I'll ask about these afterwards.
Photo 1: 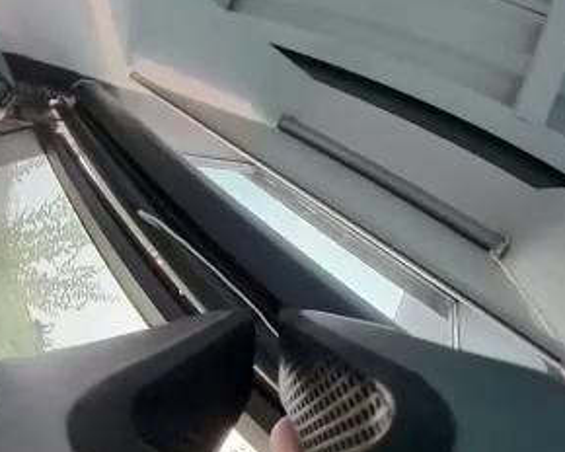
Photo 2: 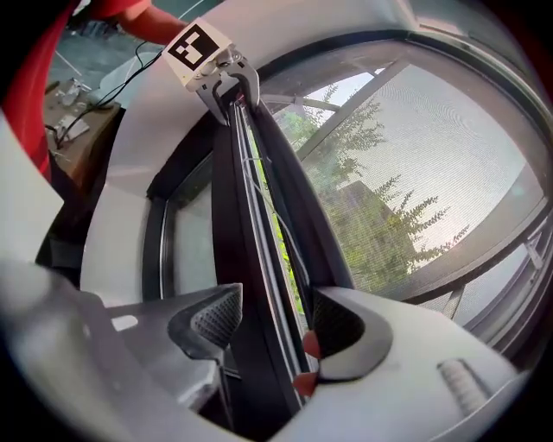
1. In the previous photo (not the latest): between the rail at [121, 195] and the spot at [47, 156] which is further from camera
The spot at [47, 156]
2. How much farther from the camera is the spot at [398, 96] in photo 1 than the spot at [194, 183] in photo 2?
38.7 centimeters
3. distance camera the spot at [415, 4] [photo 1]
100.3 centimeters
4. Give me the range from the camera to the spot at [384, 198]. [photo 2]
33.1 centimeters
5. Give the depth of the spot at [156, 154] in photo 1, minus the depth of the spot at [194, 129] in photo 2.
-7.7 centimeters
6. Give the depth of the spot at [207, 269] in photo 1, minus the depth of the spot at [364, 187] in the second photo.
-15.0 centimeters
